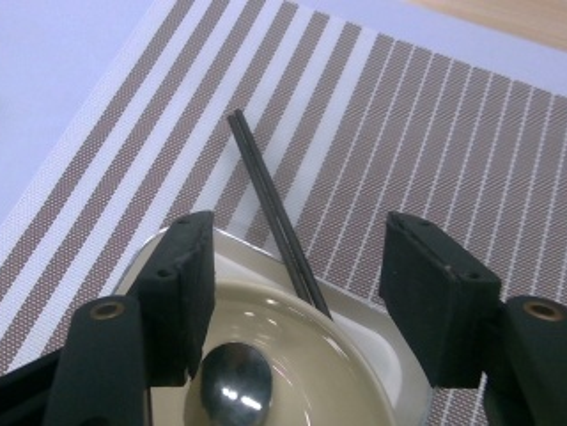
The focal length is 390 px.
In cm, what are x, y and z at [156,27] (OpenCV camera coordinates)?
(-8.5, -12.4, 25.3)

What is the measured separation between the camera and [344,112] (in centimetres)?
23.7

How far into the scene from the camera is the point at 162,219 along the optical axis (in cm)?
21.1

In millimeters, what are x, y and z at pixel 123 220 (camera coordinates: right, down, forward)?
(-89, 4, 210)

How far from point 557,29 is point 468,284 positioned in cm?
29.5

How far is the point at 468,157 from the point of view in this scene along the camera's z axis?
23.0cm

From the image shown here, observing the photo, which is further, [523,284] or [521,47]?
[521,47]

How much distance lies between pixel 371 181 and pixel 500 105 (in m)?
0.098

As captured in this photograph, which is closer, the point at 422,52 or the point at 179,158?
the point at 179,158

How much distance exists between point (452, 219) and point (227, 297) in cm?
13.9

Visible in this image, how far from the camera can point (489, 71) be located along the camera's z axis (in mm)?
250

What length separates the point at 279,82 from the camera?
242 mm

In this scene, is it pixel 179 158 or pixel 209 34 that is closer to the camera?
pixel 179 158

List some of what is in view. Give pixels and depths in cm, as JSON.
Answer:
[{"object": "square tray", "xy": [397, 373], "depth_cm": 18.9}, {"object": "metal spoon", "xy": [236, 386], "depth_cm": 15.7}]

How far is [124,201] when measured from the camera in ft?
0.700

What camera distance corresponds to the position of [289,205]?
0.217 m

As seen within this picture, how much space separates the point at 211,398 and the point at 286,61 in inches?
7.80

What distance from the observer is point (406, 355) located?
0.188 m
